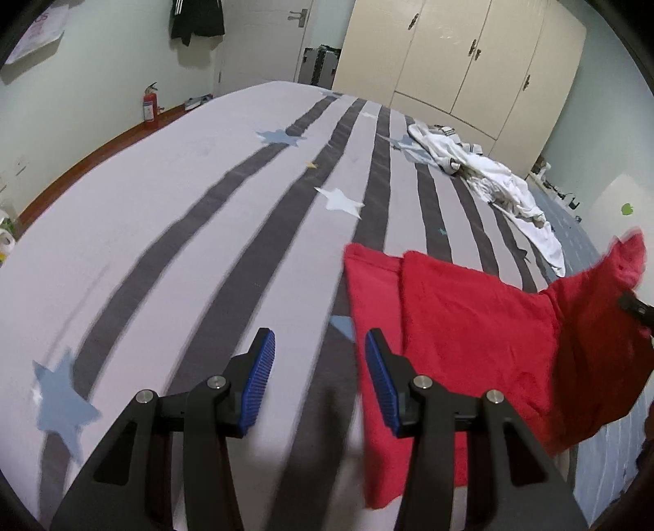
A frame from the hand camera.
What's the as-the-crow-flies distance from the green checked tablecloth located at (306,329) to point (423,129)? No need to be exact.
I don't see any green checked tablecloth in this image.
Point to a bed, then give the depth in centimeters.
(171,228), 23 cm
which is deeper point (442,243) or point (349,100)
Between point (349,100) and point (442,243), the one that lies farther from the camera is point (349,100).
